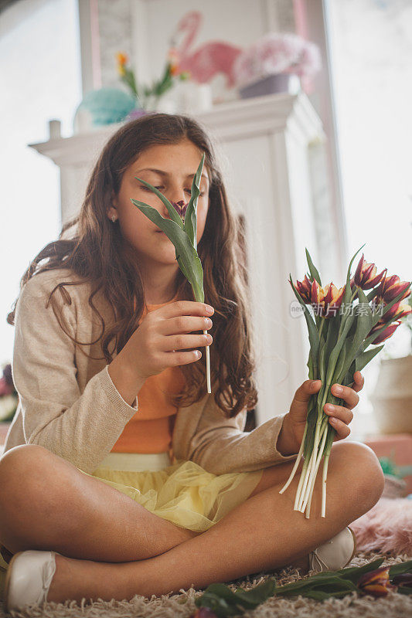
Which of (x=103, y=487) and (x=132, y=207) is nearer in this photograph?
(x=103, y=487)

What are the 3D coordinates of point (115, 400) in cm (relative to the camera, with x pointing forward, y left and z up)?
(94, 14, -14)

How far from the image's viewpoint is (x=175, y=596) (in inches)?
33.3

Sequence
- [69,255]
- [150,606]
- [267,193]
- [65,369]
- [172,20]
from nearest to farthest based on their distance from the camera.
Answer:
[150,606] < [65,369] < [69,255] < [267,193] < [172,20]

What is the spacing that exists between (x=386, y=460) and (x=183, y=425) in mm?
845

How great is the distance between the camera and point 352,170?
246 centimetres

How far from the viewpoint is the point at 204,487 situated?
1.08 metres

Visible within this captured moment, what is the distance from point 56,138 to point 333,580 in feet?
6.54

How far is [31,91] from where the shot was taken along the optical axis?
2.97 metres

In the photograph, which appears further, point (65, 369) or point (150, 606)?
point (65, 369)

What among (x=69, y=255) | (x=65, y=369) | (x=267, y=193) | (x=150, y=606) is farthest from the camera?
(x=267, y=193)

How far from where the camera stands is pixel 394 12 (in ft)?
7.84

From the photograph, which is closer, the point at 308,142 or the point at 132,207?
the point at 132,207

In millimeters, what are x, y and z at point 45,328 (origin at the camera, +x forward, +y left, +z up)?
(1086, 291, -36)

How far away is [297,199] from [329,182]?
0.39 meters

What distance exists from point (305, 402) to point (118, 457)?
417 millimetres

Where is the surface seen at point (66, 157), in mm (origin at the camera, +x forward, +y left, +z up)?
(2350, 548, 595)

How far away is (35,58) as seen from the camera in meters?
2.96

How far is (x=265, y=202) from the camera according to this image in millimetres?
2133

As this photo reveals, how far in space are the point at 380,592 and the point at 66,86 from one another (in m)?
2.72

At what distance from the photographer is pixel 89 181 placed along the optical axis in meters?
1.32

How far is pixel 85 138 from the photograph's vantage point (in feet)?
7.49

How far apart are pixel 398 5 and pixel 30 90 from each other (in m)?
1.75
